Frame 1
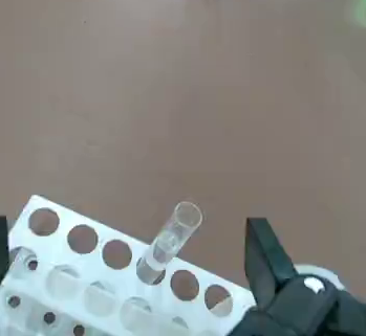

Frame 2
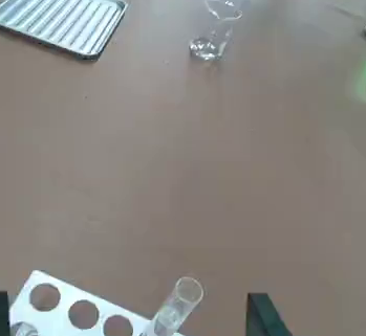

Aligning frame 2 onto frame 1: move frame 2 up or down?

up

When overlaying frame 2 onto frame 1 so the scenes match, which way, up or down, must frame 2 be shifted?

up

